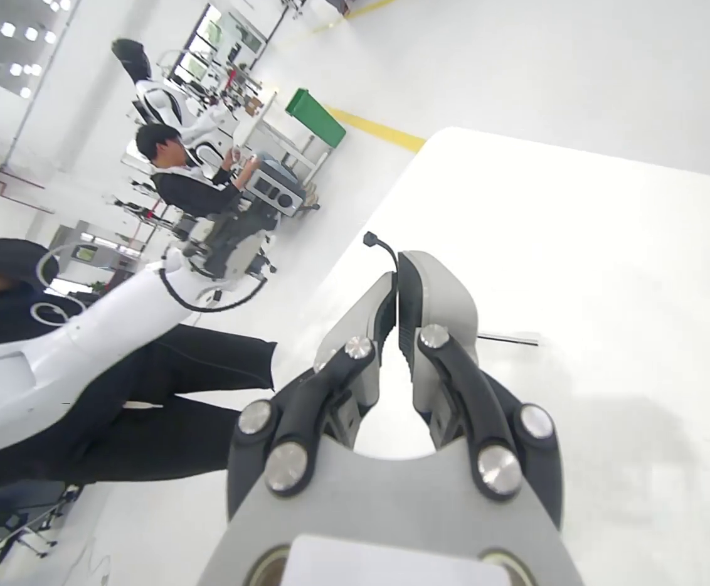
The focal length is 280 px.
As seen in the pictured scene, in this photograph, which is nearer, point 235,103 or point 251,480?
point 251,480

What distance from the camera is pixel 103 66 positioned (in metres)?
4.747

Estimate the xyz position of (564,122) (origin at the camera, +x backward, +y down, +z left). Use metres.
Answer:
(-0.974, -0.702, -0.859)

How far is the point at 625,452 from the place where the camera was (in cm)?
18.9

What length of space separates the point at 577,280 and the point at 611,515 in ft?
0.595

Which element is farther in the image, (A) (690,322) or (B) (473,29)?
(B) (473,29)

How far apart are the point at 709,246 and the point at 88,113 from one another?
23.244ft

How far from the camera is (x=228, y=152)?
7.567ft

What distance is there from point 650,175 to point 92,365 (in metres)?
0.723

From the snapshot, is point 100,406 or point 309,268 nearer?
point 100,406

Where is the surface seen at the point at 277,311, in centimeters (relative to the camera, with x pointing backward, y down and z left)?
(-217.4, 12.4, 54.5)

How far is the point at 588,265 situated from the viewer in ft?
0.780

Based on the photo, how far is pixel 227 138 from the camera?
2.517 m

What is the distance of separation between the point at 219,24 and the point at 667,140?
710.4 centimetres

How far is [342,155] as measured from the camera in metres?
2.394

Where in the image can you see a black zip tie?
(374,242)

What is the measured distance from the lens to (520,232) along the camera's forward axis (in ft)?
0.987

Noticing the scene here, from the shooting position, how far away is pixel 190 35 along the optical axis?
507.5 cm
